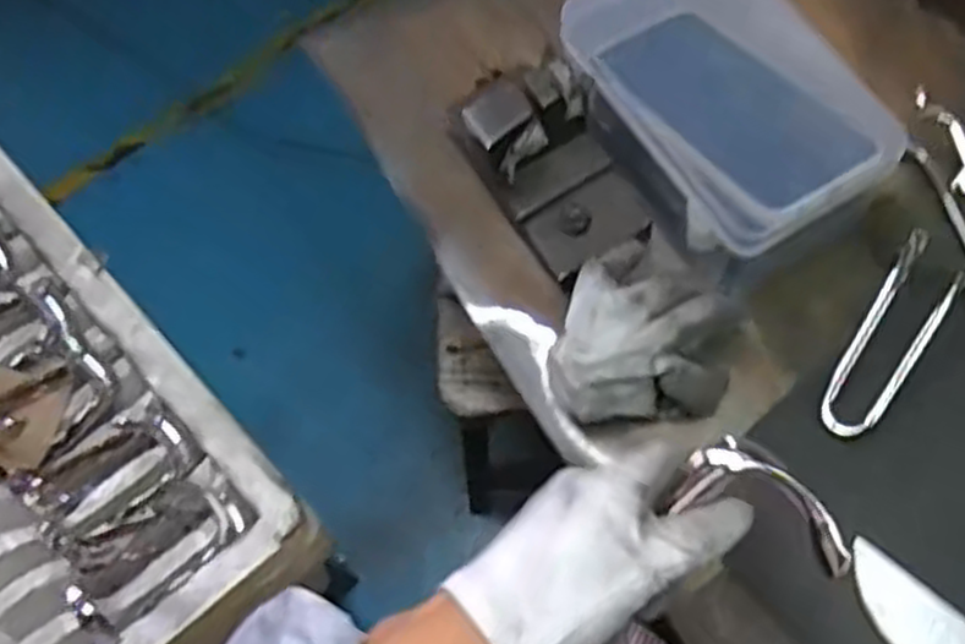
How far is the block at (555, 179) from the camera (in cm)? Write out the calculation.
Edges: (494, 76), (610, 250)
Real span: about 11.4 cm
Span in the image = sqrt((610 - 494)^2 + (250 - 76)^2) = 209 px
Focal length: about 970 px
Distance = focal length * real span / span in the image = 970 * 11.4 / 209 = 52.9 cm
